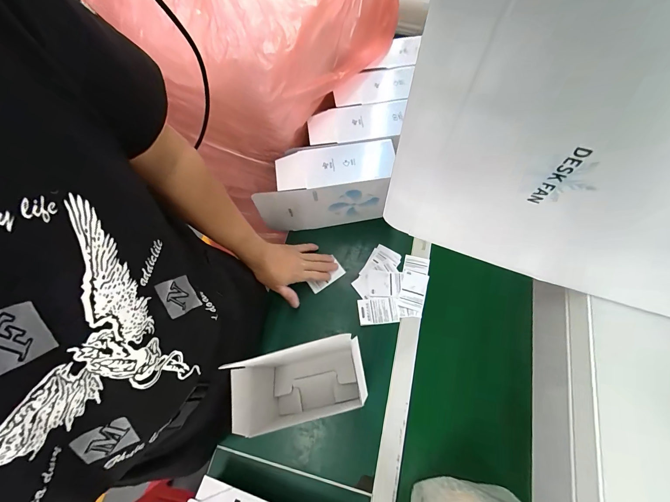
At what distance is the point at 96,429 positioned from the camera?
0.231 meters

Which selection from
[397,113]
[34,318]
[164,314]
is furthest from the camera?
[397,113]

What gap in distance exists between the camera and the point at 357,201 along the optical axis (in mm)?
628

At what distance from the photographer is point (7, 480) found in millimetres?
171

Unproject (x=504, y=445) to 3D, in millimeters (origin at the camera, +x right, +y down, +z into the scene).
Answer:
(403, 462, 700)

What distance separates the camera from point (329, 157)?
584mm

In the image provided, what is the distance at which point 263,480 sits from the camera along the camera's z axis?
0.513m

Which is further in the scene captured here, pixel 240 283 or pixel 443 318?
pixel 443 318

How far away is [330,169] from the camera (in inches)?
22.79

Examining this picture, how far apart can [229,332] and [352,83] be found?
56.4cm

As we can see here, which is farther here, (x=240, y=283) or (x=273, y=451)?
(x=273, y=451)

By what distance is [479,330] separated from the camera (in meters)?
0.781

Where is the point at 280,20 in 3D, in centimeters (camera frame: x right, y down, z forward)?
(-8.8, -37.4, 47.6)

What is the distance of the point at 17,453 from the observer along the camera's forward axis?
172mm

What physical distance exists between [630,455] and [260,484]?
0.524 m

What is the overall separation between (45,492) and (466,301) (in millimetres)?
804

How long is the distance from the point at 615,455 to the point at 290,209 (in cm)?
56.5

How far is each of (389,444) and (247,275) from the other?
16.09 inches

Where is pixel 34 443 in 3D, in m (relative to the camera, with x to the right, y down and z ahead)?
(-0.185, 0.119, 0.181)

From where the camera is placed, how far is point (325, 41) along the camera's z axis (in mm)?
589

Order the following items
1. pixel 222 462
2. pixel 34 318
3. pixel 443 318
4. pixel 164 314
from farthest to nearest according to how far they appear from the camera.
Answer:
pixel 443 318 > pixel 222 462 > pixel 164 314 > pixel 34 318

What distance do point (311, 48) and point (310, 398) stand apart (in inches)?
27.26

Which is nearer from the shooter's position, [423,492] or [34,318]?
[34,318]
